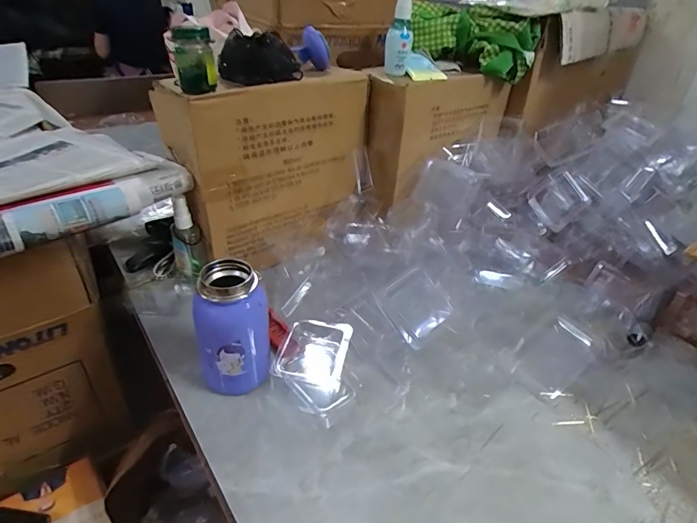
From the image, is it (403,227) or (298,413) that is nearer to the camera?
(298,413)

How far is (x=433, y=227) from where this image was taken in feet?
2.17

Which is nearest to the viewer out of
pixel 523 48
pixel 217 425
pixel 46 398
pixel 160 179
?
pixel 217 425

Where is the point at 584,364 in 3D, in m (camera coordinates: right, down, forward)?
(0.277, 0.121, 0.488)

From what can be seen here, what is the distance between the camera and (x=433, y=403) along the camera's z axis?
478mm

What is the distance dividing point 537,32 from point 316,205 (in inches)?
18.24

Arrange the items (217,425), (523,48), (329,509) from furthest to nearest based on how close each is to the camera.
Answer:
1. (523,48)
2. (217,425)
3. (329,509)

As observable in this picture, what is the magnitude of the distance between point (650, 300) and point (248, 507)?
1.990 ft

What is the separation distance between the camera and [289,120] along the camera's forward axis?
57.8 centimetres

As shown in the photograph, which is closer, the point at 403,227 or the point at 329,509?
the point at 329,509

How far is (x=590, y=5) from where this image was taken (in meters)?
0.70

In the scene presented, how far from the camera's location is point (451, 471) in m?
0.41

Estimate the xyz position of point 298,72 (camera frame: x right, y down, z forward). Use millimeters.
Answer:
(-69, -258, 570)

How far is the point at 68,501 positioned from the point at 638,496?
74.5 cm

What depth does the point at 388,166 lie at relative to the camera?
68.4 cm

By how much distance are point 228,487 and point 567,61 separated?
2.656 ft

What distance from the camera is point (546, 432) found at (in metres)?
0.45

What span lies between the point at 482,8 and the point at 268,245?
0.53 metres

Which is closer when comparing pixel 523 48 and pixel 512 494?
pixel 512 494

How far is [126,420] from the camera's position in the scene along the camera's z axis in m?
0.77

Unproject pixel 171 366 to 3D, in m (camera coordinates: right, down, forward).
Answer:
(-0.213, 0.126, 0.500)

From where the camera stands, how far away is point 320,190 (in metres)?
0.68

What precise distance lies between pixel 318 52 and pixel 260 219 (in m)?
0.27
